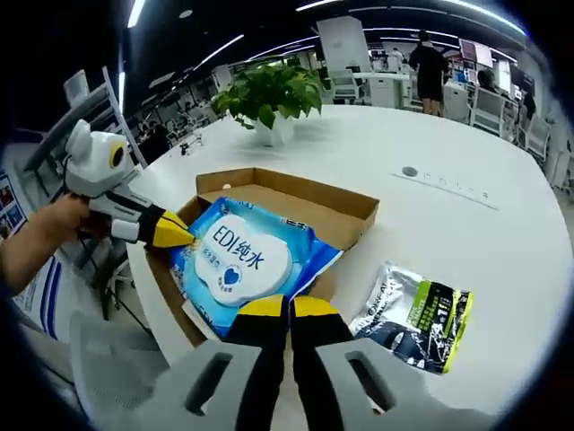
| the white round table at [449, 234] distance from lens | 23.0 cm. |
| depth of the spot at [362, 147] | 49.5 cm. |
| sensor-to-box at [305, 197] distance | 36.3 cm. |
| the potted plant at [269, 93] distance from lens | 48.8 cm. |
